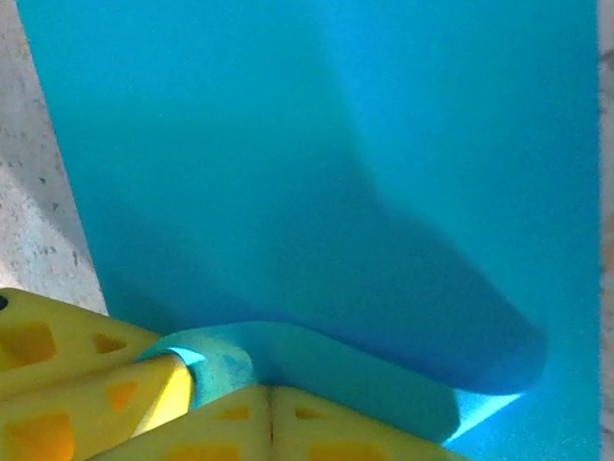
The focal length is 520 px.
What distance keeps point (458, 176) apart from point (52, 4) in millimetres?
90

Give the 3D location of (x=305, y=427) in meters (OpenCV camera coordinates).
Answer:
(0.000, 0.028, 0.075)

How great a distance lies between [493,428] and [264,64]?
0.188 ft

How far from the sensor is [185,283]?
0.329ft

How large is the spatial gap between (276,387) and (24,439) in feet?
0.138

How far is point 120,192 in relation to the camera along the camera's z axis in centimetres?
10.6

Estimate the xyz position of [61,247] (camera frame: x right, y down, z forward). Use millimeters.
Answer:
(-65, 4, 133)

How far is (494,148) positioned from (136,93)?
6.4cm

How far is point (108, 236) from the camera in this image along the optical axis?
0.113 m

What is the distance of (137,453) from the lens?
6.7cm

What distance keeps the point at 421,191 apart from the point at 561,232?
0.052ft

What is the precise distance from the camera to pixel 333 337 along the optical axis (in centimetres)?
8.1

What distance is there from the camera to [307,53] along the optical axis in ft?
0.225

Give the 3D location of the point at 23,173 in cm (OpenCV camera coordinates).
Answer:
(-7.7, -1.5, 13.6)

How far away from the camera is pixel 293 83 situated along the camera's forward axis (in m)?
0.071

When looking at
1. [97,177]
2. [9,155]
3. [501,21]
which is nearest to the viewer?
[501,21]

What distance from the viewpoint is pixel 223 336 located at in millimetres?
95

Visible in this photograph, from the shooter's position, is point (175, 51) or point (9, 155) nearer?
point (175, 51)

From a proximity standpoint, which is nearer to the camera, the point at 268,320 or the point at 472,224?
the point at 472,224

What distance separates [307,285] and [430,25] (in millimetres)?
41

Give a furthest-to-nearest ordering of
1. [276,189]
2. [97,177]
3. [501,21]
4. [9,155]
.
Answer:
[9,155] > [97,177] > [276,189] > [501,21]

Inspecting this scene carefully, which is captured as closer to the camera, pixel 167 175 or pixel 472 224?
pixel 472 224

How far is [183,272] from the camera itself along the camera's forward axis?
100 millimetres
